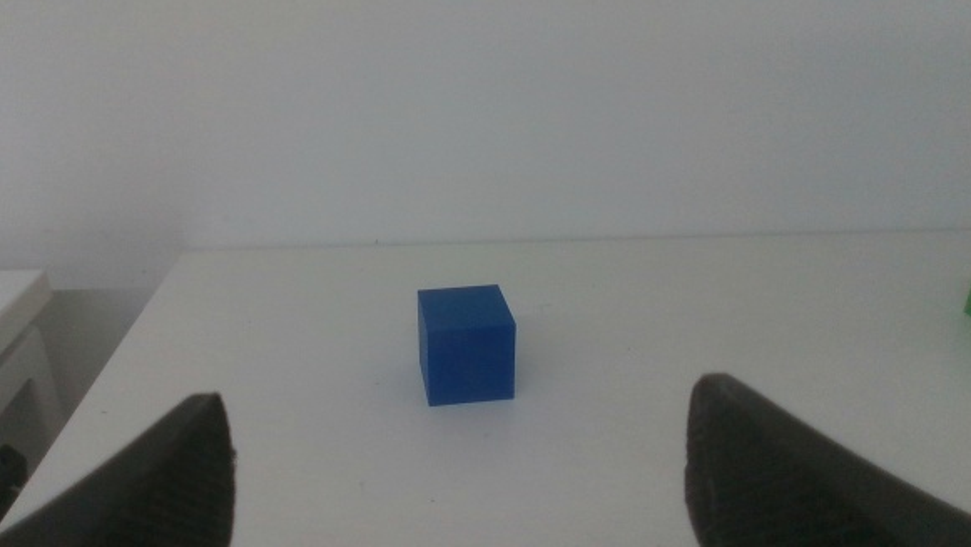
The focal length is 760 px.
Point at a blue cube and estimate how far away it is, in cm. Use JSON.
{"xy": [467, 343], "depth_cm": 44.0}
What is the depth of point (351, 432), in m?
0.435
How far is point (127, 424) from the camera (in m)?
0.448
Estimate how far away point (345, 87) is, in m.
0.608
